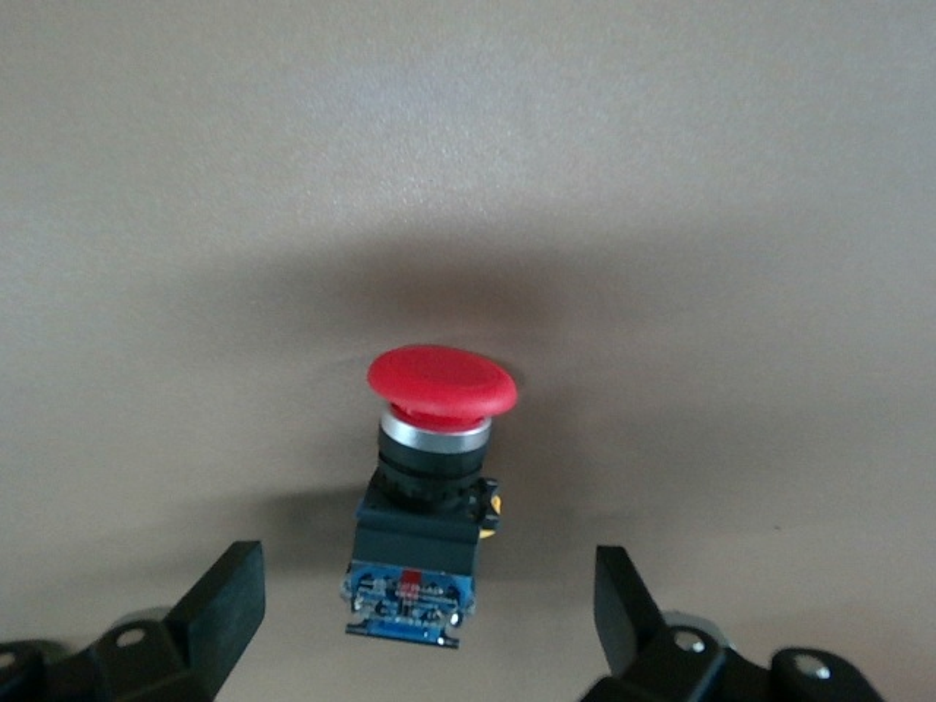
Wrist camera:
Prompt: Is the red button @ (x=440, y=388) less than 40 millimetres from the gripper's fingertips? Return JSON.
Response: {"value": false}

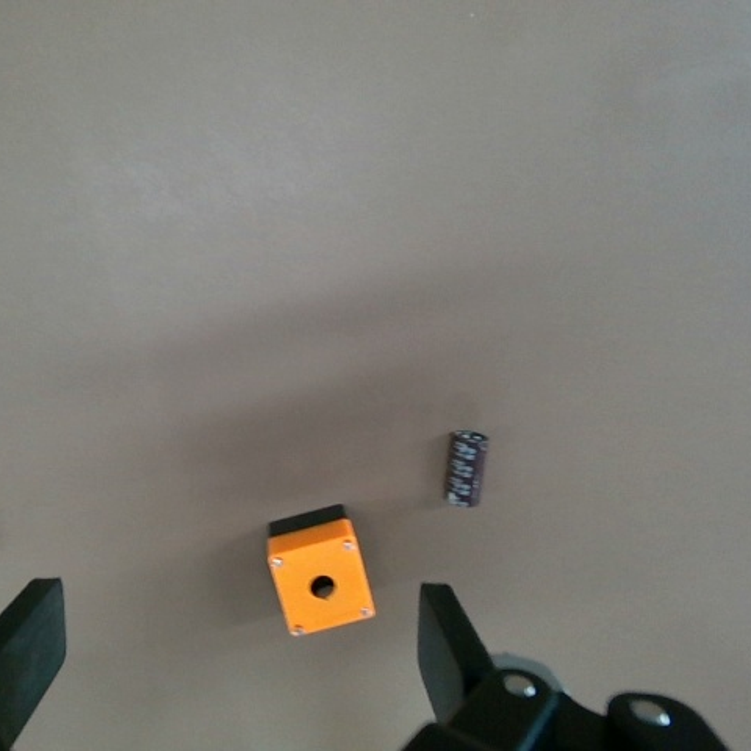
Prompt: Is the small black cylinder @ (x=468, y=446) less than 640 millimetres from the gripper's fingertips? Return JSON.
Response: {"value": true}

